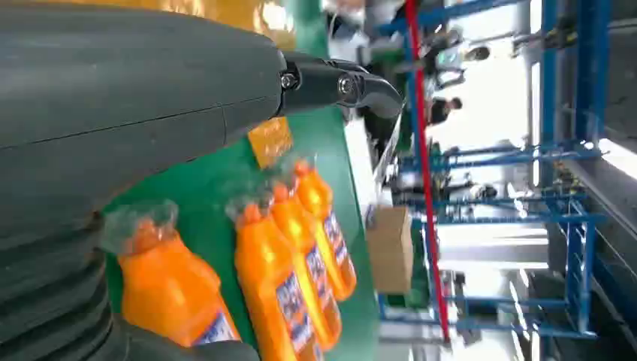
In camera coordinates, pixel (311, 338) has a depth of 45.6 centimetres.
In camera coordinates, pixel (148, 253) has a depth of 25.1 centimetres.
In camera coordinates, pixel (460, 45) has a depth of 352.6 centimetres.
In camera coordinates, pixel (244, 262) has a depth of 40.0 centimetres.
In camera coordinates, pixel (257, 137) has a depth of 48.4 centimetres.
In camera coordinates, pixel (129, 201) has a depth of 29.2 centimetres.
